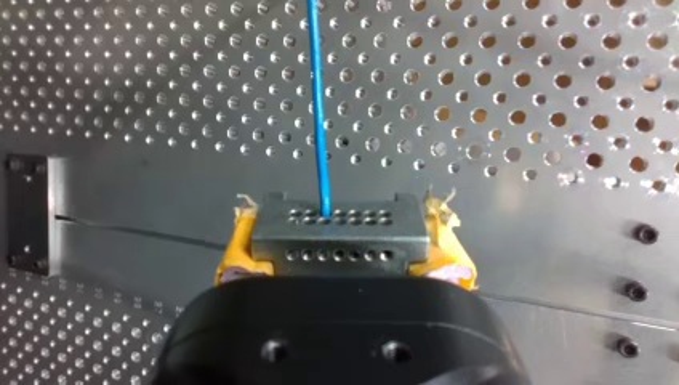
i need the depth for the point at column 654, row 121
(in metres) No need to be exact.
Roughly 0.24 m from the viewpoint.
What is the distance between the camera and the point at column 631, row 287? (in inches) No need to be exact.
I'd estimate 10 in.
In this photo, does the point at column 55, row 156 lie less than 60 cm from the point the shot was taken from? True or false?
true
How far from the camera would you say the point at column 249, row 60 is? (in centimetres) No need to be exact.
Roughly 32 cm from the viewpoint.
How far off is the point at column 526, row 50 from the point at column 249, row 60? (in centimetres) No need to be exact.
That's roughly 17 cm.
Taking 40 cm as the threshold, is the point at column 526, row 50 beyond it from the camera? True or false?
false
